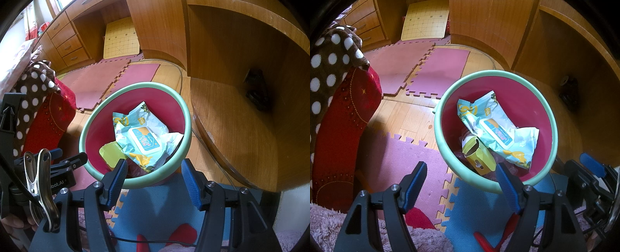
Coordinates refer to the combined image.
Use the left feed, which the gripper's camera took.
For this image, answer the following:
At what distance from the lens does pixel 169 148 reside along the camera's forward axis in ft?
0.810

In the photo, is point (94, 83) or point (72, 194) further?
point (94, 83)

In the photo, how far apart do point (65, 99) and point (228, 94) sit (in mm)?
675

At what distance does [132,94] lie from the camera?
1.035 feet

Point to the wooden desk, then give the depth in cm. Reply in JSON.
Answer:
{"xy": [232, 124], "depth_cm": 34.0}

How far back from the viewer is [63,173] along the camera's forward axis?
0.091 meters

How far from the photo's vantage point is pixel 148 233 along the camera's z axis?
31.5cm

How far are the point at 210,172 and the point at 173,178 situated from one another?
14.3 cm

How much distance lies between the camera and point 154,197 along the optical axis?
0.384m

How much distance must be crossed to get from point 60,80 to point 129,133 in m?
1.635

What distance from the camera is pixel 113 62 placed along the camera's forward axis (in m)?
0.941

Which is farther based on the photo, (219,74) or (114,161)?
(219,74)

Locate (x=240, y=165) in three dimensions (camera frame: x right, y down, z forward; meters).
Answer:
(0.250, 0.101, 0.274)

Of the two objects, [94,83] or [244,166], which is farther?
[94,83]

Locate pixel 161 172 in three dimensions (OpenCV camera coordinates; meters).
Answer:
(0.009, 0.064, 0.177)

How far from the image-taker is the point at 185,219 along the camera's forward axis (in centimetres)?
32.4

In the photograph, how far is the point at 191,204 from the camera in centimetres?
34.9

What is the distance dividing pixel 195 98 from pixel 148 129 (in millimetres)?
221
